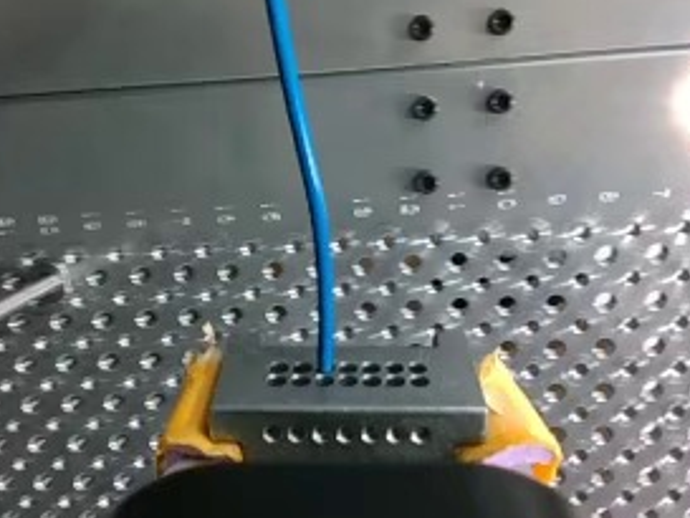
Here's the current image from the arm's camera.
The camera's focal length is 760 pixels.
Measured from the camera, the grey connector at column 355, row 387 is 11.5 cm away.
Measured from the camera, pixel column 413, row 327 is 33.2 cm away.
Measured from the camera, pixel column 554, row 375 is 33.0 cm away.
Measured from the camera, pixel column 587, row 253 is 31.8 cm away.
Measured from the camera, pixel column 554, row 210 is 31.5 cm away.
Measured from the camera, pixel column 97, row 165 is 32.9 cm away.
